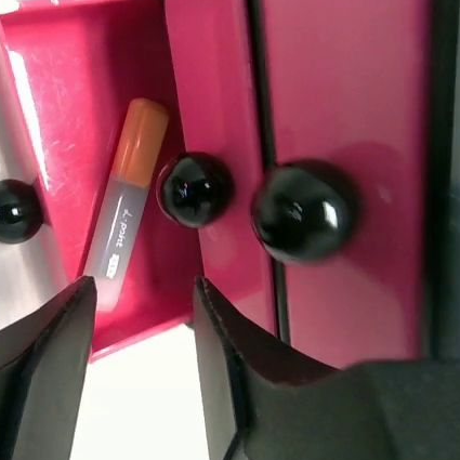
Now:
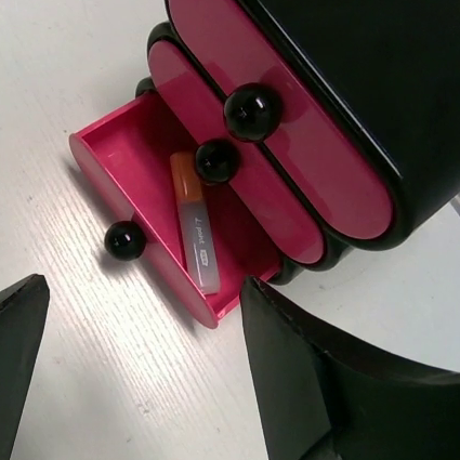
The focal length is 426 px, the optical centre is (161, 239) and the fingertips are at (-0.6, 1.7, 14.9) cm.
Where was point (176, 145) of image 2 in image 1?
[151, 90]
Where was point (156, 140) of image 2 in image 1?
[125, 62]
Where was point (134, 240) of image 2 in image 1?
[24, 219]
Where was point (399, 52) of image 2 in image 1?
out of view
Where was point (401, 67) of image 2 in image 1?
out of view
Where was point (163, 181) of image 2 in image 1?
[107, 128]
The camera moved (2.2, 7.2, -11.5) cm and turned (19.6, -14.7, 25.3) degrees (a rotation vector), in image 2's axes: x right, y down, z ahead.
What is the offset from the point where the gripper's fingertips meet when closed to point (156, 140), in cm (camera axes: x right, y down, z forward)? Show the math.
Match in image 1: (125, 62)
Lens distortion: small
Without the rotation = (125, 62) rotated by (-19.6, 14.7, -25.3) degrees = (195, 220)
Parallax in y = 220 - 140 = 80 px
Pixels from centre = 220 - 239 = -19 px
Depth = (focal length · move down - pixels from centre · move ahead) / parallax = (426 · 7.2 - (-19) · (-11.5)) / 80 = (3067.2 - 218.5) / 80 = 2848.7 / 80 = 35.6 cm
Right of the camera = (x - centre x) · depth / focal length = (156 - 161) · 35.6 / 426 = -0.4 cm
Down from the camera = (y - centre y) · depth / focal length = (140 - 239) · 35.6 / 426 = -8.3 cm
From the fingertips = (right, down, depth) - fingertips = (-0.4, -8.3, 35.6) - (-0.6, 1.7, 14.9) = (0.2, -10.0, 20.7) cm
Between the fingers? no
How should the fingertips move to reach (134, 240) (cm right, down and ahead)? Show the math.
Match in image 1: (24, 219)
Lens distortion: small
Without the rotation = (24, 219) rotated by (-19.6, 14.7, -25.3) degrees = (168, 401)
Parallax in y = 401 - 240 = 161 px
Pixels from centre = 401 - 239 = 162 px
Depth = (focal length · move down - pixels from centre · move ahead) / parallax = (426 · 7.2 - 162 · (-11.5)) / 161 = (3067.2 - (-1863)) / 161 = 4930.2 / 161 = 30.6 cm
Right of the camera = (x - centre x) · depth / focal length = (134 - 161) · 30.6 / 426 = -1.9 cm
Down from the camera = (y - centre y) · depth / focal length = (240 - 239) · 30.6 / 426 = 0.1 cm
From the fingertips = (right, down, depth) - fingertips = (-1.9, 0.1, 30.6) - (-0.6, 1.7, 14.9) = (-1.3, -1.6, 15.7) cm
Between the fingers? no
